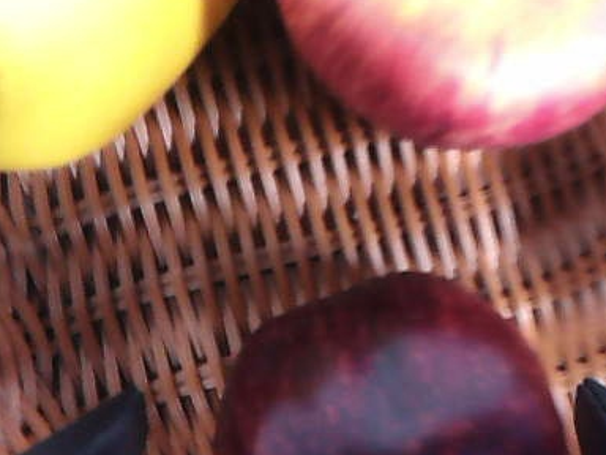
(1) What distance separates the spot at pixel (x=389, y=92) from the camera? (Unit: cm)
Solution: approx. 10.8 centimeters
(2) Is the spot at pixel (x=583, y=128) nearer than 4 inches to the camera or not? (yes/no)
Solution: no
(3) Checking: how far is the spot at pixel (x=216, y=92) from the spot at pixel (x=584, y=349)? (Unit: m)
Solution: approx. 0.104 meters
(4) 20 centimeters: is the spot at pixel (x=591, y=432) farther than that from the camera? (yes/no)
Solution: no
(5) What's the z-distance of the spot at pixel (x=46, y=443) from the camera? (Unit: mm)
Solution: approx. 104 millimeters
